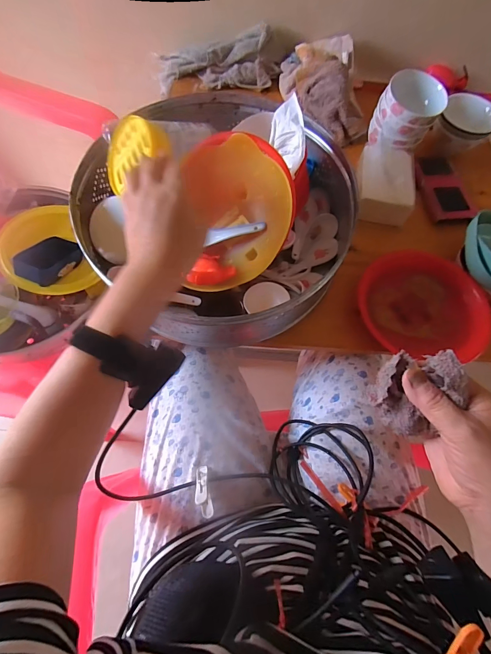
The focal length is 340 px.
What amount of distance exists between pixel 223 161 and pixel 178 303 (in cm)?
20.0

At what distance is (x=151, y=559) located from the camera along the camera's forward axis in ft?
1.327

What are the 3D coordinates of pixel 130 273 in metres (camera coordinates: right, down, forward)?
(-0.105, -0.048, 0.305)

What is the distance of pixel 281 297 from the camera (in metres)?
0.475

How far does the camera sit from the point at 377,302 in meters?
0.521

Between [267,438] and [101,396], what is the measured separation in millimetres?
269

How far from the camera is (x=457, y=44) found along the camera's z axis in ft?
3.902

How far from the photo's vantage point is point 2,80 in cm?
63.5

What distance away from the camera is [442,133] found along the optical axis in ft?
2.126

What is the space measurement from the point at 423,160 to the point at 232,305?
1.781 ft

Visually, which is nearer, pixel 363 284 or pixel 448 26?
pixel 363 284

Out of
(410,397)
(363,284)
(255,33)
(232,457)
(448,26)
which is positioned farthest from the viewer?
(448,26)

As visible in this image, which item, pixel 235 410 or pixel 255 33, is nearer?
pixel 235 410

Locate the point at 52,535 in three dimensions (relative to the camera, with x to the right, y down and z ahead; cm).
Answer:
(-14.4, 15.6, 25.1)

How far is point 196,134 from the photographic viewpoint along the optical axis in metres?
0.522

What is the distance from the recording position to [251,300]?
47.1 cm

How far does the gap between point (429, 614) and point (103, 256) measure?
0.566m

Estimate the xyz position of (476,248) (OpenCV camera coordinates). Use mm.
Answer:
(346, -118, 502)

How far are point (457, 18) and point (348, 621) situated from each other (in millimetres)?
1706

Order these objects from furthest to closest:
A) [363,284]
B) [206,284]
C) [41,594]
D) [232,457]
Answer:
[363,284] → [232,457] → [206,284] → [41,594]

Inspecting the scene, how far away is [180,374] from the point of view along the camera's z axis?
19.45 inches

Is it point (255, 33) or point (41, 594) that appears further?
point (255, 33)

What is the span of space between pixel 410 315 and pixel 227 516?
1.267 ft
